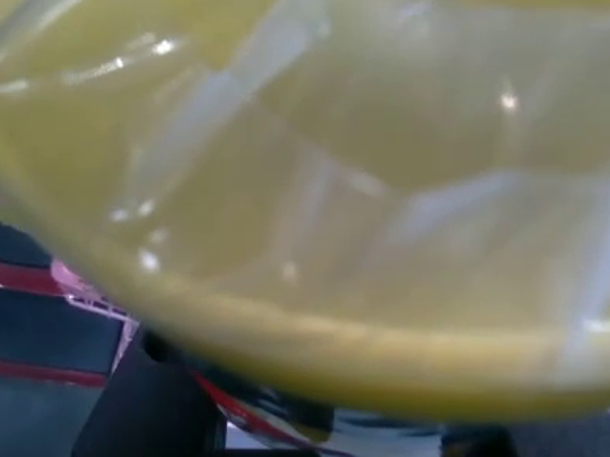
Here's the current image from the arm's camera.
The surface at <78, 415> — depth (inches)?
42.6 in
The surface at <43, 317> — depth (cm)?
103.8 cm
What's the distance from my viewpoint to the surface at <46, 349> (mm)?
1019 mm
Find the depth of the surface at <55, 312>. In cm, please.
104.6 cm
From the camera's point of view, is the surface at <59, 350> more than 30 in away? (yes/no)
yes
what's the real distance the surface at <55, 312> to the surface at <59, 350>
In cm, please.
7.9 cm
